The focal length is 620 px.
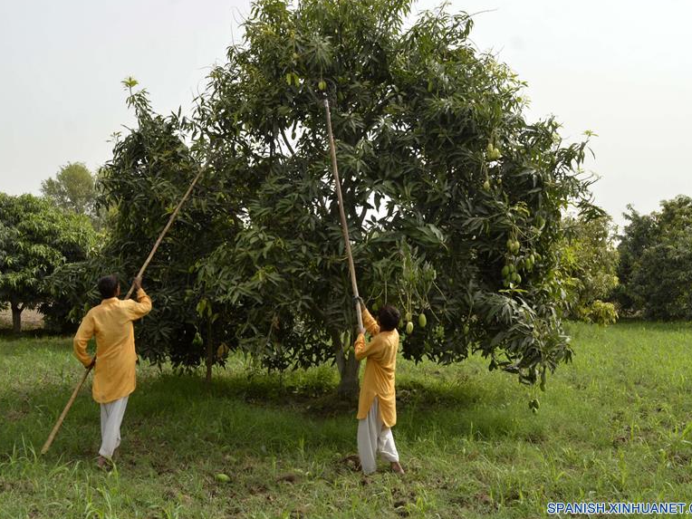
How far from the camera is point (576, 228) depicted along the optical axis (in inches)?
265

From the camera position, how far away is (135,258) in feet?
21.8

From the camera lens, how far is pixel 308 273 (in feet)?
17.3

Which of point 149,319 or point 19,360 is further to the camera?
point 19,360

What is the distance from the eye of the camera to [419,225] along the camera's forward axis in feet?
17.5

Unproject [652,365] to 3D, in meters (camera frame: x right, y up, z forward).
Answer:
(4.54, -1.57, 9.33)

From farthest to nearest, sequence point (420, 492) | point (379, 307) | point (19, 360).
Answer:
1. point (19, 360)
2. point (379, 307)
3. point (420, 492)

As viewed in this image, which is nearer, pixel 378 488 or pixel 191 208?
pixel 378 488

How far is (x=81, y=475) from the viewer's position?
15.2ft

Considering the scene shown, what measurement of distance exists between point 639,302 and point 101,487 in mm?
17868

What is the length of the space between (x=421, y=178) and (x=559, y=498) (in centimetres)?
288

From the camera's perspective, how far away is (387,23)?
6280mm

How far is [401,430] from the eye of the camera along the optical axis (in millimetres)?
5883

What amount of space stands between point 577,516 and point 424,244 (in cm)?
236

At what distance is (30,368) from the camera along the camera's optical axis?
888cm

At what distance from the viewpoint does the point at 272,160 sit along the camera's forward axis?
6392mm

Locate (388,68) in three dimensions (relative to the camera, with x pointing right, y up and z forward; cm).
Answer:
(42, 192, 626)

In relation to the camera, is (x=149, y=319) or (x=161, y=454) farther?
(x=149, y=319)

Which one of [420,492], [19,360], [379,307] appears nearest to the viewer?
[420,492]

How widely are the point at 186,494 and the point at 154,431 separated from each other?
4.74ft

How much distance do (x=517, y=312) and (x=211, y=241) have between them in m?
3.18

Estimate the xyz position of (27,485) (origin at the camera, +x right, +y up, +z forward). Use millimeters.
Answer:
(-2288, -1621, 4372)

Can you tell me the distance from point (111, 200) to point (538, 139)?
4.55m
